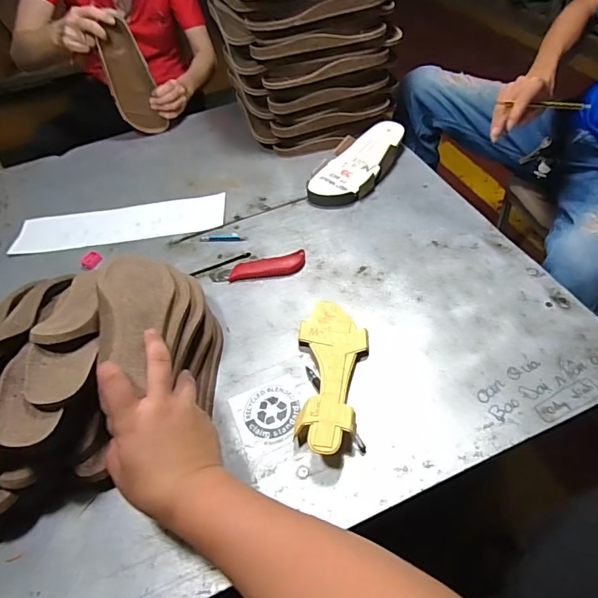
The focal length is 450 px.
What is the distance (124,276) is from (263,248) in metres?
0.26

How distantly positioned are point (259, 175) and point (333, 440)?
592 mm

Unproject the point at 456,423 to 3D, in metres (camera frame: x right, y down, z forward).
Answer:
(0.189, 0.150, 0.530)

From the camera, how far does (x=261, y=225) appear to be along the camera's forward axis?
81.9 cm

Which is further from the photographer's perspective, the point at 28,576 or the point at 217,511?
the point at 28,576

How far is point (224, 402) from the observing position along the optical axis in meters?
0.59

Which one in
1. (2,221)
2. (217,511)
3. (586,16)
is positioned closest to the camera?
(217,511)

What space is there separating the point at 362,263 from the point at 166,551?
0.47m

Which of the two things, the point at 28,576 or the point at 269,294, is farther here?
the point at 269,294

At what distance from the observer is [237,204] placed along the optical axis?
86.8cm

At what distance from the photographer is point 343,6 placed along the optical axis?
0.79 m

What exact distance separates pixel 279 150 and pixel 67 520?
746mm

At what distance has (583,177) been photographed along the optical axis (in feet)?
2.78

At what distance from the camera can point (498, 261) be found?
68.7cm

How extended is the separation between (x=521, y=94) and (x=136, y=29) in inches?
41.70

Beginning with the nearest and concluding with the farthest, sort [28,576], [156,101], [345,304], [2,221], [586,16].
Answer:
1. [28,576]
2. [345,304]
3. [586,16]
4. [2,221]
5. [156,101]

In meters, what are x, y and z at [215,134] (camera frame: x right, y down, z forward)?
(-0.186, -0.371, 1.013)

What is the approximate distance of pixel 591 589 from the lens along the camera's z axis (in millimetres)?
379

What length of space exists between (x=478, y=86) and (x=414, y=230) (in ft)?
1.53

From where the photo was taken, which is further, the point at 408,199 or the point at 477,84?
the point at 477,84

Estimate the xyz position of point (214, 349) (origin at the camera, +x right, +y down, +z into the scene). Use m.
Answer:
(-0.116, 0.069, 0.627)

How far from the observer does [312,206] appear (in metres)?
0.84

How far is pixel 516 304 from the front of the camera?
63.1 centimetres
